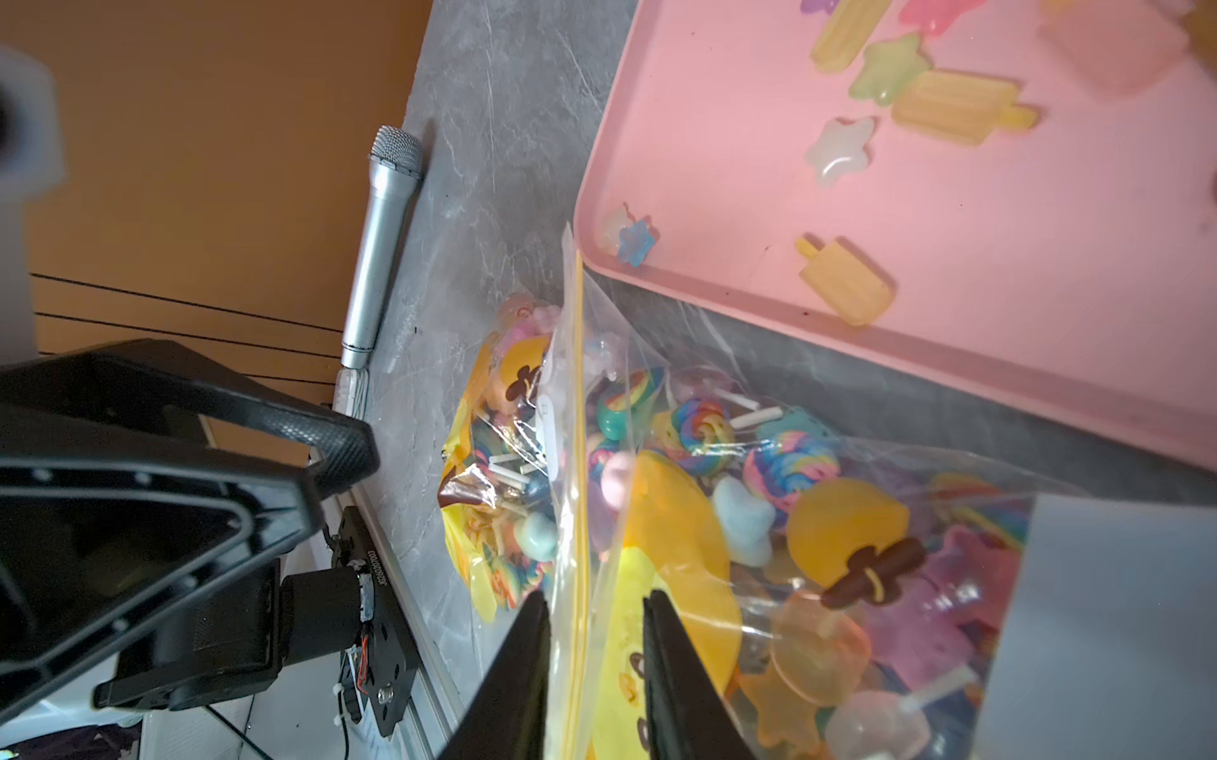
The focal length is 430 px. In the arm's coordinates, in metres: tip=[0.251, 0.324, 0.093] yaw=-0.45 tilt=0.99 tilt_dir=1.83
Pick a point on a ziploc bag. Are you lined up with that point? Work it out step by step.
Ziploc bag: pixel (830, 552)
Going straight down, the gripper lands at: (698, 583)
Offset right in the image ≈ 0.035 m
Offset up in the image ≈ 0.012 m
Image right, in the arm's axes = (cos(yaw), sin(yaw)) = (cos(-0.45), sin(-0.45)) = (0.900, -0.435)
Image up, in the arm's axes = (-sin(yaw), cos(yaw)) = (0.435, 0.900)
Move = offset right * image right + offset up * image up = 0.035 * (0.900, -0.435) + 0.012 * (0.435, 0.900) = (0.037, -0.004) m
Target = tip + move = (0.251, 0.324) + (0.037, -0.004) = (0.288, 0.320) m
Length of the move = sqrt(0.037^2 + (-0.004)^2) = 0.037 m
Lined up (within 0.02 m)? 0.037 >= 0.02, so no
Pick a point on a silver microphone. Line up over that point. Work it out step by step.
Silver microphone: pixel (395, 159)
Going straight down, the gripper lands at: (698, 583)
Offset right in the image ≈ -0.312 m
Offset up in the image ≈ 0.298 m
Image right, in the arm's axes = (cos(yaw), sin(yaw)) = (cos(-0.45), sin(-0.45)) = (0.900, -0.435)
Image up, in the arm's axes = (-sin(yaw), cos(yaw)) = (0.435, 0.900)
Move = offset right * image right + offset up * image up = -0.312 * (0.900, -0.435) + 0.298 * (0.435, 0.900) = (-0.151, 0.404) m
Target = tip + move = (0.251, 0.324) + (-0.151, 0.404) = (0.100, 0.728) m
Length of the move = sqrt((-0.151)^2 + 0.404^2) = 0.431 m
Already lined up (within 0.02 m)? 0.431 >= 0.02, so no
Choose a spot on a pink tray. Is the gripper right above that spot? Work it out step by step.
Pink tray: pixel (1041, 241)
Going straight down, the gripper lands at: (698, 583)
Offset right in the image ≈ 0.083 m
Offset up in the image ≈ 0.084 m
Image right, in the arm's axes = (cos(yaw), sin(yaw)) = (cos(-0.45), sin(-0.45)) = (0.900, -0.435)
Image up, in the arm's axes = (-sin(yaw), cos(yaw)) = (0.435, 0.900)
Move = offset right * image right + offset up * image up = 0.083 * (0.900, -0.435) + 0.084 * (0.435, 0.900) = (0.111, 0.039) m
Target = tip + move = (0.251, 0.324) + (0.111, 0.039) = (0.362, 0.363) m
Length of the move = sqrt(0.111^2 + 0.039^2) = 0.118 m
Lined up (within 0.02 m)? 0.118 >= 0.02, so no
